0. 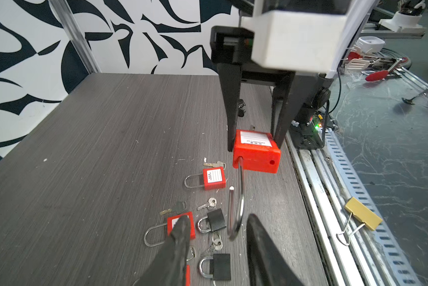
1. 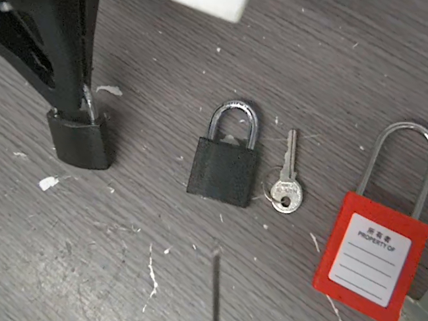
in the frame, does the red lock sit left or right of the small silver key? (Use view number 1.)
Right
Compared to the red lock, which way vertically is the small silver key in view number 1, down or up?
Up
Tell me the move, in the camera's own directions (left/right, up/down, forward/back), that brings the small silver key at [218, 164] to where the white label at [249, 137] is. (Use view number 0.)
2.7 centimetres right, 7.1 centimetres up and 24.5 centimetres back
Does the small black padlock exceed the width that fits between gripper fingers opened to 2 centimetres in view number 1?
Yes
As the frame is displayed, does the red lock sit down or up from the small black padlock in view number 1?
Down
